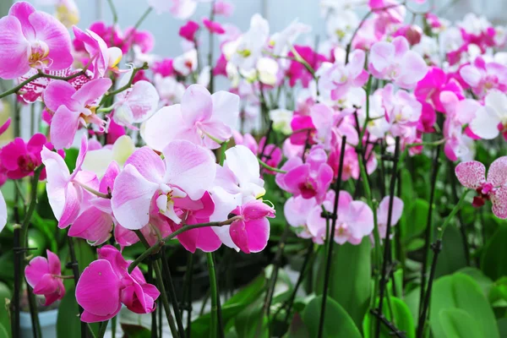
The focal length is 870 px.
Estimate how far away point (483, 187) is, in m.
0.96
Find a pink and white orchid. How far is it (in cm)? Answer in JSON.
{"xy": [194, 119], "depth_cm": 83.1}
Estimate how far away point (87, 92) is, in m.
0.80
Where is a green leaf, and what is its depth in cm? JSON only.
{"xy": [348, 278], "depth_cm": 135.9}
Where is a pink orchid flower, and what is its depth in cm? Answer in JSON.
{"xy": [160, 182], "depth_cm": 72.7}
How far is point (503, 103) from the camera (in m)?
1.14
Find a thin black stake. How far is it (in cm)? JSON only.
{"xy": [428, 226], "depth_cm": 125.4}
